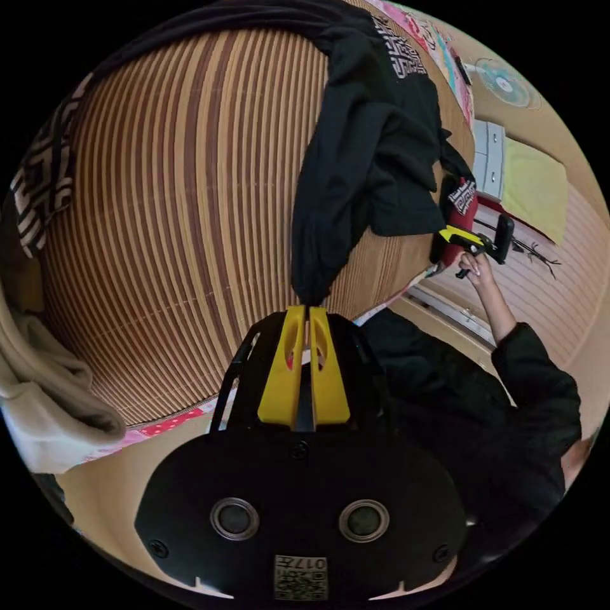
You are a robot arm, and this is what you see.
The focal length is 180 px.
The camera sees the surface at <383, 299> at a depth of 40.0 centimeters.
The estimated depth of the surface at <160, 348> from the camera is 13.3 centimeters.
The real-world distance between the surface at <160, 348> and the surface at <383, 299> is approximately 41.9 centimeters.
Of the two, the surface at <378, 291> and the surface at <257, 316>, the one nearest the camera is the surface at <257, 316>.
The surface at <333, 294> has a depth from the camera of 26.2 centimeters.
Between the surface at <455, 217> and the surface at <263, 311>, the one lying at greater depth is the surface at <455, 217>.
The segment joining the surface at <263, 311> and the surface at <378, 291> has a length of 25.9 centimeters.
